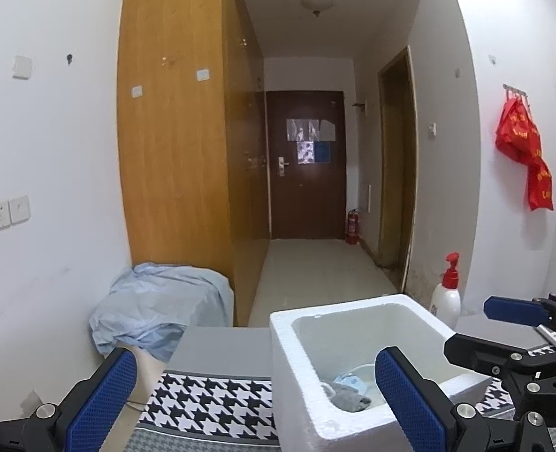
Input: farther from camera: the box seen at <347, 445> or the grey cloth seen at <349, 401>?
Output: grey cloth
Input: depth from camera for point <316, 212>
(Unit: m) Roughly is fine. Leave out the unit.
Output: 3.9
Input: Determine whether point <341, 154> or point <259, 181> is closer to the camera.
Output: point <259, 181>
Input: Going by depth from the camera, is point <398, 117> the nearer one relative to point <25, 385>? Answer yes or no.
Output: No
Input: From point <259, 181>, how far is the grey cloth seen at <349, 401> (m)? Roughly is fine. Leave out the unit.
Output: 2.6
